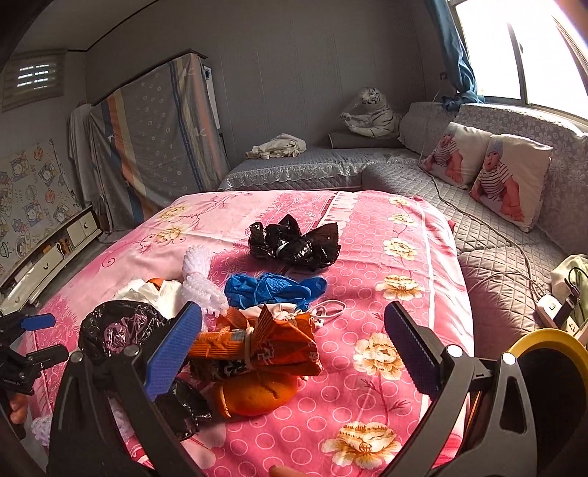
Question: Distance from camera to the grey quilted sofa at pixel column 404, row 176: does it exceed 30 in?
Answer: Yes

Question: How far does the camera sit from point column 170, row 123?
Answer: 164.2 cm

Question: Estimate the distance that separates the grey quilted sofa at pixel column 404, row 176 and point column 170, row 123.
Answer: 194.1 cm

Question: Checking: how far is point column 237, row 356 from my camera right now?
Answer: 14.5 cm

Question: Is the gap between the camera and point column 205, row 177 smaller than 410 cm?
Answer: Yes

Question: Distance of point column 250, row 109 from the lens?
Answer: 203.2 cm

